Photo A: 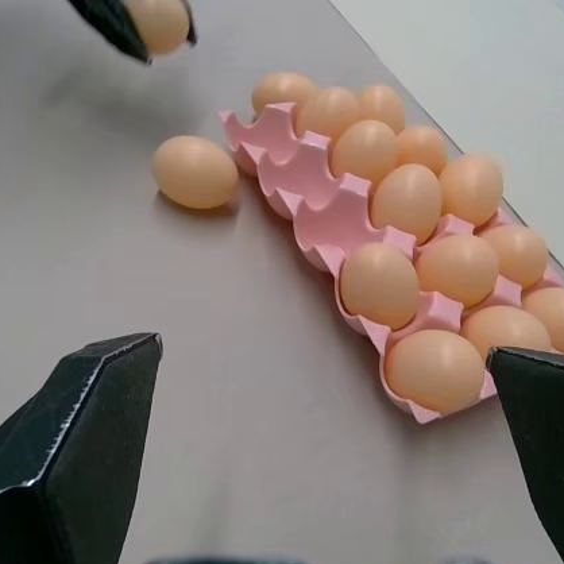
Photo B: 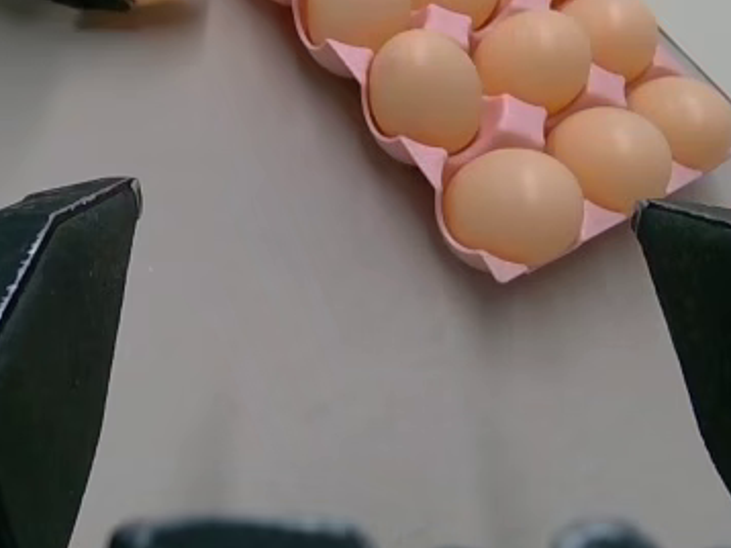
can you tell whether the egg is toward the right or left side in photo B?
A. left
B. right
B
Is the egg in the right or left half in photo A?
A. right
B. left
B
